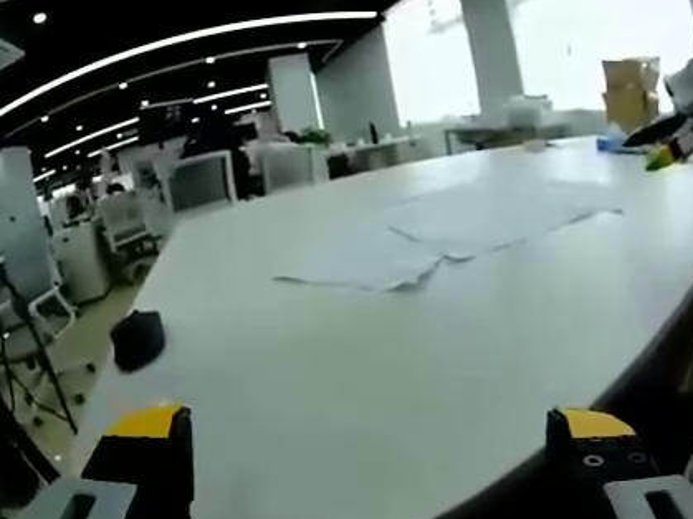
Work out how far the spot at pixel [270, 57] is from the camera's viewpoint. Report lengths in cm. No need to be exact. about 545 cm
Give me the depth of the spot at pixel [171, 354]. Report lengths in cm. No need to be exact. about 31 cm
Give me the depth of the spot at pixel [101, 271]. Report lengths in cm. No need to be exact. about 292 cm
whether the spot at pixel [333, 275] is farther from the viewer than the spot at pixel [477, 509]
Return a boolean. true
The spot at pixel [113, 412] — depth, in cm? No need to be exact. about 23 cm
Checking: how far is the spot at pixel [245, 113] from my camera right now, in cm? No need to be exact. about 582 cm
